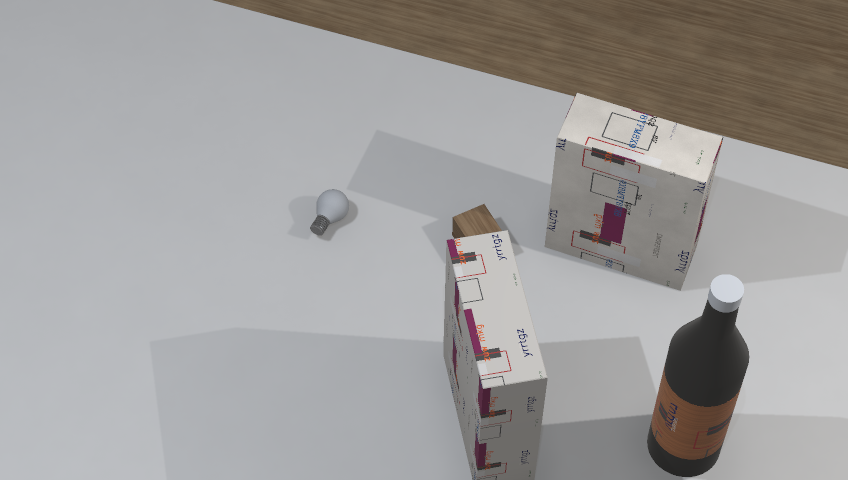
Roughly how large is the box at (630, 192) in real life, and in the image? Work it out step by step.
Physical size: about 16.2 cm
Endpoints: (553, 169), (704, 214)
Size in the image = sqrt((704 - 553)^2 + (214 - 169)^2) = 158 px
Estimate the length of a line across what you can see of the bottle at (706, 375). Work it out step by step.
Physical size: about 7.4 cm
Endpoints: (665, 363), (740, 386)
Size in the image = sqrt((740 - 665)^2 + (386 - 363)^2) = 78 px
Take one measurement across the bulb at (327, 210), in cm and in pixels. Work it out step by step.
Physical size: about 5.4 cm
Endpoints: (310, 228), (344, 194)
Size in the image = sqrt((344 - 310)^2 + (228 - 194)^2) = 48 px
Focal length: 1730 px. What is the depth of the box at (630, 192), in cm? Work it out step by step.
Depth = focal length * physical size / size in the image = 1730 * 16.2 / 158 = 177.4 cm
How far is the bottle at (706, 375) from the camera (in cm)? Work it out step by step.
Depth = focal length * physical size / size in the image = 1730 * 7.4 / 78 = 164.1 cm
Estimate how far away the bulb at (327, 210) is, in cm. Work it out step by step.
Depth = focal length * physical size / size in the image = 1730 * 5.4 / 48 = 194.6 cm
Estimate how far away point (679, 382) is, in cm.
163.4
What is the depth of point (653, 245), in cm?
184.8
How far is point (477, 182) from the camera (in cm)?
197.9
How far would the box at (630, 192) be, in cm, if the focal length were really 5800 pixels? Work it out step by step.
Depth = focal length * physical size / size in the image = 5800 * 16.2 / 158 = 594.7 cm
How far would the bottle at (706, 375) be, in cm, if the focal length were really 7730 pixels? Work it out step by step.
Depth = focal length * physical size / size in the image = 7730 * 7.4 / 78 = 733.4 cm
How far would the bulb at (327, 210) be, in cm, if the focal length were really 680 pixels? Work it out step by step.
Depth = focal length * physical size / size in the image = 680 * 5.4 / 48 = 76.5 cm
